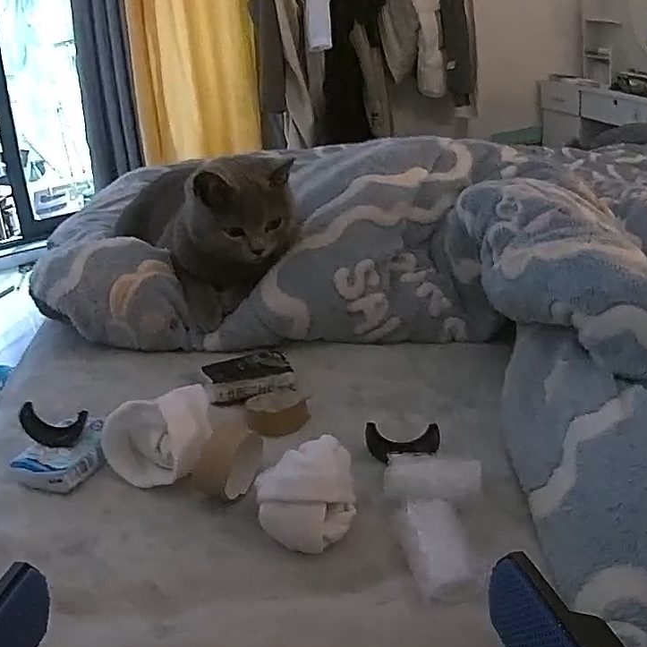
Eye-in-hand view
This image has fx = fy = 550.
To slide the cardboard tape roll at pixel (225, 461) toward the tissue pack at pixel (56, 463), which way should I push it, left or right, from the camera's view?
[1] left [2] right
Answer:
1
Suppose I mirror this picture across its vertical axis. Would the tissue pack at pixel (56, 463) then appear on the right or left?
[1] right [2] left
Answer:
1
